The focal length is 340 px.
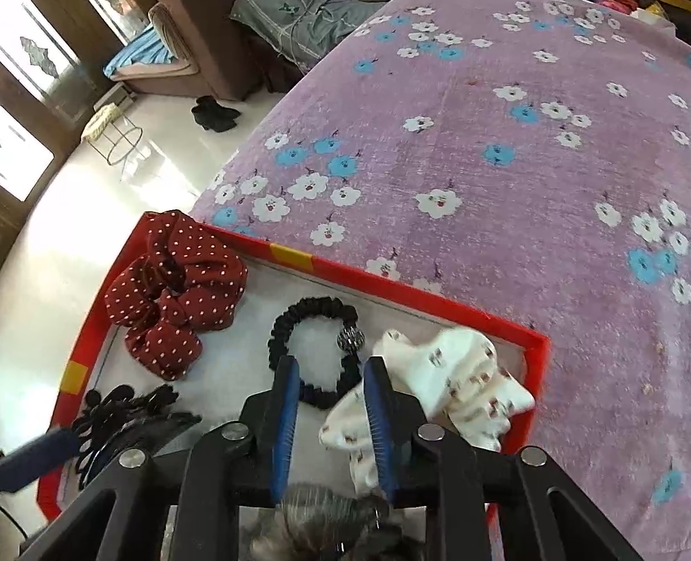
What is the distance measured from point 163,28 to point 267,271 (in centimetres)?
170.6

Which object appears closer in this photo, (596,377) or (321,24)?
(596,377)

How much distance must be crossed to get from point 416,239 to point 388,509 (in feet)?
0.475

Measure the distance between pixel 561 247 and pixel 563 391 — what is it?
0.083 m

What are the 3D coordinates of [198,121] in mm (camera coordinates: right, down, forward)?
(-753, -825, 1516)

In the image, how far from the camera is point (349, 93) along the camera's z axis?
263 millimetres

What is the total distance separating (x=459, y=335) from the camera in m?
0.133

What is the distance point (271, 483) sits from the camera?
0.063 metres

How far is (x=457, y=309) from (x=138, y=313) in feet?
0.582

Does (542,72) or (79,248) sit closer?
(542,72)

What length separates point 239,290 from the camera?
0.590ft

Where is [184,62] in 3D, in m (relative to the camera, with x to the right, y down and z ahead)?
(-0.817, -1.129, 1.359)

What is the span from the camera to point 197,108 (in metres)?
1.456

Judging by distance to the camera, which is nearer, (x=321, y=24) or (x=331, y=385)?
(x=331, y=385)

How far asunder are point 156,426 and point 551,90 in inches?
14.62

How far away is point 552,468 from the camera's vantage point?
6.3cm

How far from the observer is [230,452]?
0.068m

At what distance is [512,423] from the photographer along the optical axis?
128mm

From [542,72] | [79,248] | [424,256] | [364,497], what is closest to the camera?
[364,497]

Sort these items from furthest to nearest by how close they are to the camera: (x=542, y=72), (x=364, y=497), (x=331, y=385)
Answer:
(x=542, y=72), (x=331, y=385), (x=364, y=497)

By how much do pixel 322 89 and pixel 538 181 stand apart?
0.198 m

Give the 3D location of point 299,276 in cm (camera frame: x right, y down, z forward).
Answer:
(-2.6, -0.2, 19.2)

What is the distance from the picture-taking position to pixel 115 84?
2133mm
